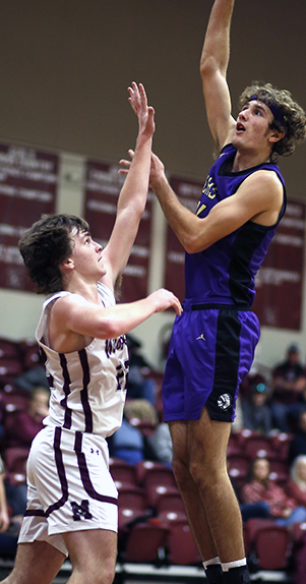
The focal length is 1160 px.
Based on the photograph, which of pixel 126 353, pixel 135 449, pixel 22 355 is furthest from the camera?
pixel 22 355

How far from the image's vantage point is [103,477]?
163 inches

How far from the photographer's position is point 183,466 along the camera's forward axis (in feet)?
15.7

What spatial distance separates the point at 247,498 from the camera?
12.1 metres

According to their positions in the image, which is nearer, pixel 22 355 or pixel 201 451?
pixel 201 451

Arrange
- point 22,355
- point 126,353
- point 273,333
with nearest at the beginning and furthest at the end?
point 126,353 < point 22,355 < point 273,333

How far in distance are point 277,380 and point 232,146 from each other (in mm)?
12606

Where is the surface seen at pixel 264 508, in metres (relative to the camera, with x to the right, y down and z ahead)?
(1.14, 2.19, 11.71)

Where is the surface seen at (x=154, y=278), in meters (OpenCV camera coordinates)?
(0.02, -0.21, 18.00)

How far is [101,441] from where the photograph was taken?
4.22 meters

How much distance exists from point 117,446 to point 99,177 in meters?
6.13

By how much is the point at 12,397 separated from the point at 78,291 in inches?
356

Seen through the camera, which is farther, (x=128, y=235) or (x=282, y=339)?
(x=282, y=339)

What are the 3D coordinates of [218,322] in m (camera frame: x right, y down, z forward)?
(0.26, 0.12, 4.72)

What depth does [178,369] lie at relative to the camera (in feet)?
15.7

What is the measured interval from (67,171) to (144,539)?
25.9 feet

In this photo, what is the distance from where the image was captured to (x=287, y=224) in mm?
19409

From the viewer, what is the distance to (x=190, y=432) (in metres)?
4.71

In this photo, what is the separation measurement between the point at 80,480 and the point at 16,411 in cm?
845

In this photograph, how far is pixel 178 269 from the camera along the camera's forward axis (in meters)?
18.3

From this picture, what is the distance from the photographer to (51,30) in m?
17.2

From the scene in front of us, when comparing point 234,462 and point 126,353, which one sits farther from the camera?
point 234,462

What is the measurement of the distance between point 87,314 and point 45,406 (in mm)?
8111
